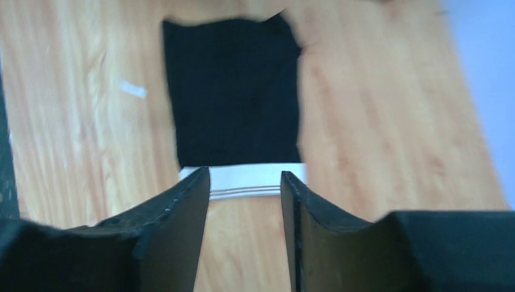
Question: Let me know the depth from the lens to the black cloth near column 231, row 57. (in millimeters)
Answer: Estimated at 330 mm.

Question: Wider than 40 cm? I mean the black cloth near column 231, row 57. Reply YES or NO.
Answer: NO

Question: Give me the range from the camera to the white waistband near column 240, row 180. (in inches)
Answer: 12.1 in, roughly.

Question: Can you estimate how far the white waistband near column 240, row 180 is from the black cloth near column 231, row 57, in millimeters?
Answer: Around 155 mm, point to point.

